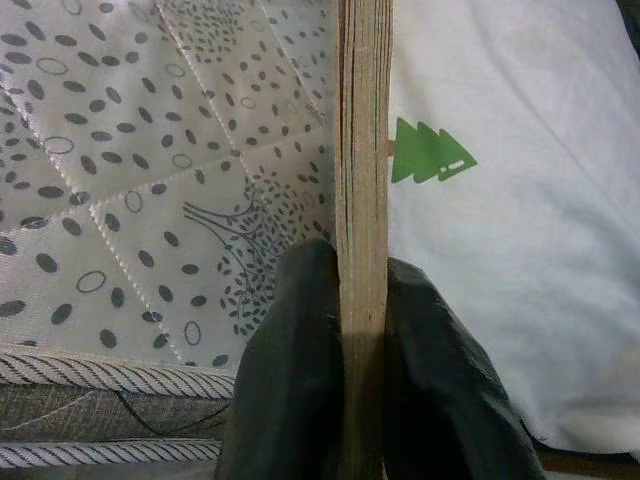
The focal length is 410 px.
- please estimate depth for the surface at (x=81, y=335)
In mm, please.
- 157 mm
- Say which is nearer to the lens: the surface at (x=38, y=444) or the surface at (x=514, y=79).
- The surface at (x=38, y=444)
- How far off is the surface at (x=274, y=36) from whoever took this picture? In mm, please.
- 290 mm
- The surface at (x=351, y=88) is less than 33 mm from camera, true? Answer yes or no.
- No
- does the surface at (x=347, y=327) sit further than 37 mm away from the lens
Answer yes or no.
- Yes
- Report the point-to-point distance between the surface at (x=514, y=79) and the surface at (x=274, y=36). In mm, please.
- 166 mm
